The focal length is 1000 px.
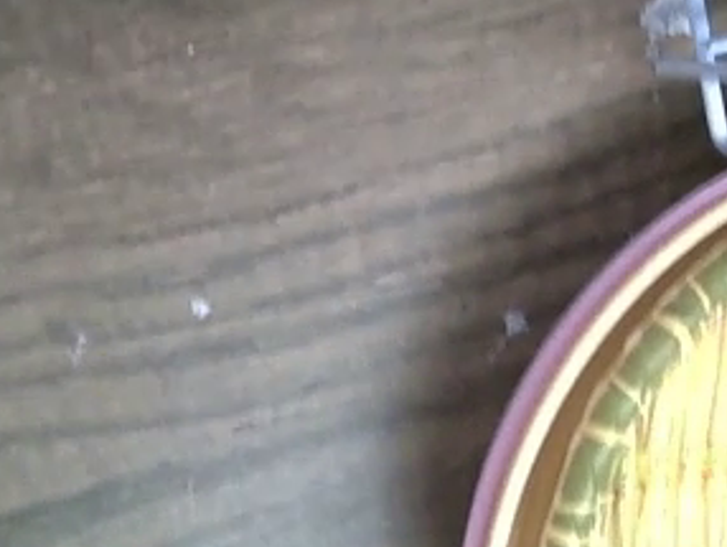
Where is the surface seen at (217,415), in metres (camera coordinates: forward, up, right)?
(0.213, -0.030, -0.031)

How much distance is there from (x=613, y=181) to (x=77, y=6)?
0.396ft

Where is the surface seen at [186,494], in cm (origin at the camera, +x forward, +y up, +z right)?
(21.4, -4.7, -3.8)

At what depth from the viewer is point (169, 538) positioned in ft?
0.706

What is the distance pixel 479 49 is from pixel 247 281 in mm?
70

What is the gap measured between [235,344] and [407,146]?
0.056m

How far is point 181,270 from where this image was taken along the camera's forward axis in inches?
8.12

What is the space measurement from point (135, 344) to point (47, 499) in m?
0.037

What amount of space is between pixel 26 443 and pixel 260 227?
2.58 inches

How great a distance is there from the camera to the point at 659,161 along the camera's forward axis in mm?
223

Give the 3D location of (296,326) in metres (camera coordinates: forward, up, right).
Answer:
(0.213, -0.011, -0.014)

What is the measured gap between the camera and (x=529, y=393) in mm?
194

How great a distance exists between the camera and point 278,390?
21.5 cm

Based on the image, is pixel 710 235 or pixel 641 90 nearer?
pixel 710 235

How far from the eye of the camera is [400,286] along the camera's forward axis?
0.216 meters

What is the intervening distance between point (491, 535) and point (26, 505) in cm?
9.5

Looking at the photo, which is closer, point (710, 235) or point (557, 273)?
point (710, 235)

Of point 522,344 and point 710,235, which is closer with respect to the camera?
point 710,235

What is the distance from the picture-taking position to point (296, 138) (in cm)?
20.7

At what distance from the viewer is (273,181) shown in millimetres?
207

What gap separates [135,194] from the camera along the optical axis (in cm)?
20.2
